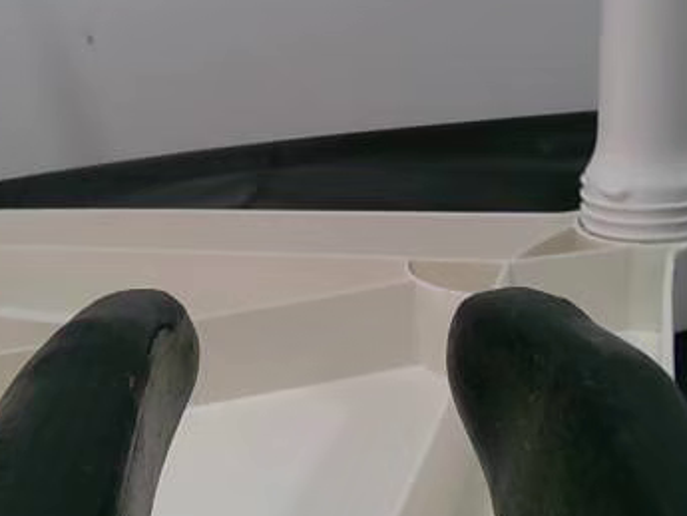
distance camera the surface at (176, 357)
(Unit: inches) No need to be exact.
3 inches

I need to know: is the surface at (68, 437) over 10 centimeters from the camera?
no

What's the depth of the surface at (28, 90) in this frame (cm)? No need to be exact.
78 centimeters

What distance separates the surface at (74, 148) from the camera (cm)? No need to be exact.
80 centimeters

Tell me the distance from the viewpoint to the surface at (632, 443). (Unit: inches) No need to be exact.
3 inches

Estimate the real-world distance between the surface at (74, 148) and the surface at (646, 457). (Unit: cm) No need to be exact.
80 centimeters

